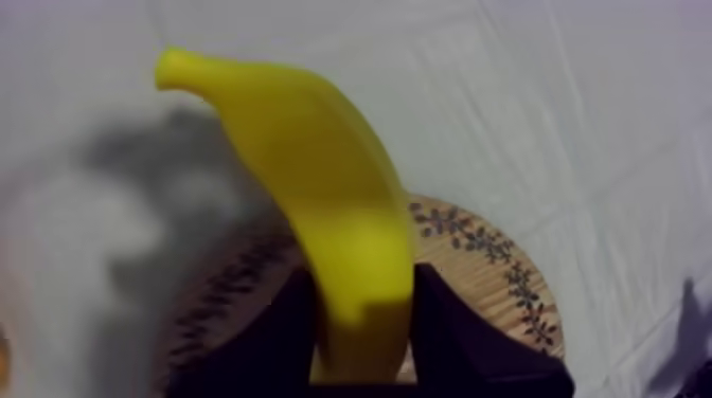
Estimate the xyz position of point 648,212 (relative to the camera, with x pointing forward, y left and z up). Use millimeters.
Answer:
(324, -285, -10)

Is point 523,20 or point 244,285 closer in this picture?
point 244,285

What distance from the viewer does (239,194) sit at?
264 mm

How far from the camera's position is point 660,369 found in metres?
0.325

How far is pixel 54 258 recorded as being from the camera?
24.0cm

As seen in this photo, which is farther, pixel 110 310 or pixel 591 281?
pixel 591 281

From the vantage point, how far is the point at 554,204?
12.01 inches

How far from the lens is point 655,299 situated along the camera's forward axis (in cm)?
32.4

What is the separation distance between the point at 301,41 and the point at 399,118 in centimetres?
8.9

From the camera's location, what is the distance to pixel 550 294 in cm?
28.9

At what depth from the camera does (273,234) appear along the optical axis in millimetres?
255

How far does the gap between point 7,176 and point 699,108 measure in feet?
2.279

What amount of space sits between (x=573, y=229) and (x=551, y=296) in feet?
0.204

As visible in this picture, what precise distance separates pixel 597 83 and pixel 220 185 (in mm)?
332

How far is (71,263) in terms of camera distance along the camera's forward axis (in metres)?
0.243

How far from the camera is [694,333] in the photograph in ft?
1.104

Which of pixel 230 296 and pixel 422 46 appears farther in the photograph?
pixel 422 46

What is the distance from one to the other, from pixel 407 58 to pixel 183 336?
0.251 m

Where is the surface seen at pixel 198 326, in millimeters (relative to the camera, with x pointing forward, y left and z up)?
(247, 103, -82)

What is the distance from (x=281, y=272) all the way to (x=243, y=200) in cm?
5.4

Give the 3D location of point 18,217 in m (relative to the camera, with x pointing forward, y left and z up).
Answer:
(0.234, 0.258, -0.012)
